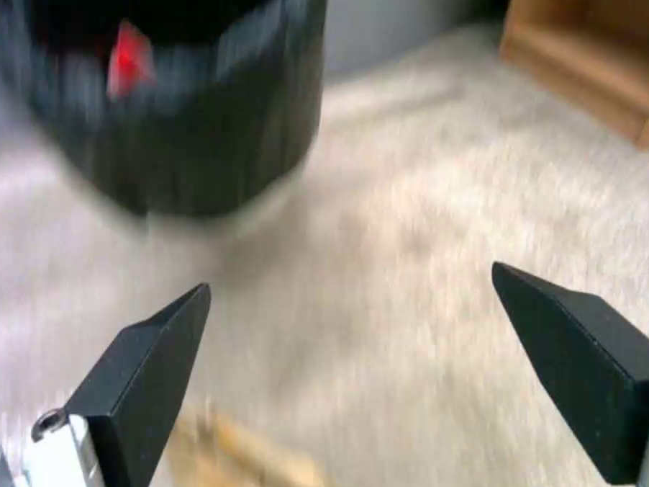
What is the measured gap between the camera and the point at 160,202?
0.917ft

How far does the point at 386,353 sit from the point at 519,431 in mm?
150

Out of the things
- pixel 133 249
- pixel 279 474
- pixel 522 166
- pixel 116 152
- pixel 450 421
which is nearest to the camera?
pixel 116 152

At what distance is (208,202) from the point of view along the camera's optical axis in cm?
28.9

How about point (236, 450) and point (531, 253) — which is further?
point (531, 253)

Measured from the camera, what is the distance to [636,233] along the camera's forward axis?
55.1 cm

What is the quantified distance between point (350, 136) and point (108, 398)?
67.3cm

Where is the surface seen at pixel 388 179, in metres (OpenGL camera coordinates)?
(0.113, 0.086, -0.630)

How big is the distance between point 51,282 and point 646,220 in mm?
905

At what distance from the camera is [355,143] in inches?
27.56

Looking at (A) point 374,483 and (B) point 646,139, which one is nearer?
(A) point 374,483

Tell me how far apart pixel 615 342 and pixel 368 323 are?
0.372 metres

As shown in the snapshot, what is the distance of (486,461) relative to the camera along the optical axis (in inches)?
13.80

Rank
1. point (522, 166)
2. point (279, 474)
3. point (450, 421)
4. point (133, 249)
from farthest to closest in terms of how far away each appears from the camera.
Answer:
point (522, 166) > point (133, 249) > point (450, 421) > point (279, 474)

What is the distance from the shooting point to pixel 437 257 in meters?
0.518

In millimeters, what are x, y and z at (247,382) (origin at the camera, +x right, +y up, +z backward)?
(-86, -117, -397)

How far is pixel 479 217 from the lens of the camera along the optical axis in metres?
0.571

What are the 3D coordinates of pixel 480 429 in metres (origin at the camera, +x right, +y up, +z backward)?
(0.164, -0.146, -0.369)

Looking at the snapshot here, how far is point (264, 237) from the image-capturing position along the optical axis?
21.20 inches

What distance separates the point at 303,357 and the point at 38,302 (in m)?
0.354

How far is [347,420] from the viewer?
373 mm

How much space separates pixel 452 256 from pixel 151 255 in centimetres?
43.9
